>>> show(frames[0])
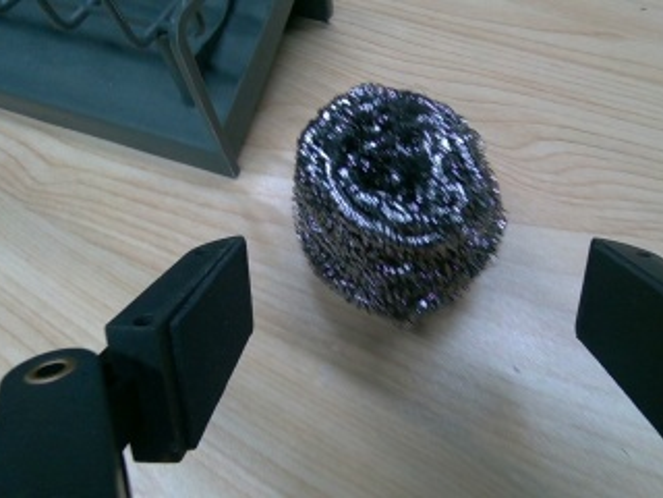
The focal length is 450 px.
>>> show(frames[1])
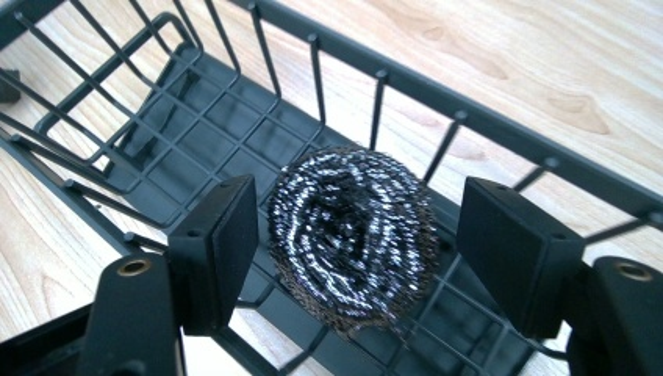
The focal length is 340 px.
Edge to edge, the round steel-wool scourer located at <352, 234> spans 2 inches.
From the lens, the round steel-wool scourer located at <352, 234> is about 4 inches away.
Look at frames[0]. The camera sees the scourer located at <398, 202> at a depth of 4 inches.
